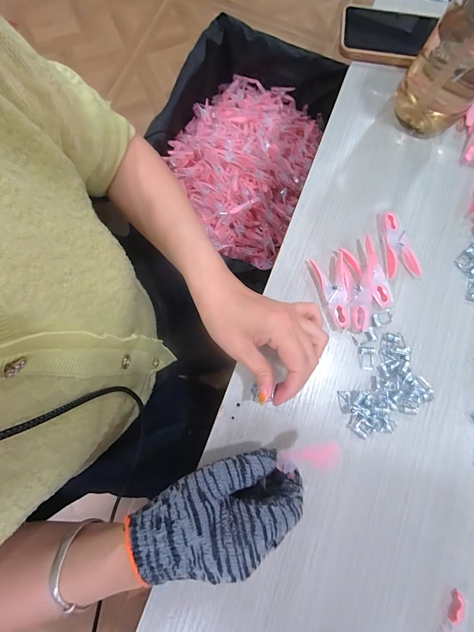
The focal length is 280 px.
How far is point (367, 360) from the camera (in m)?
0.292
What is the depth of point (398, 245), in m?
0.306
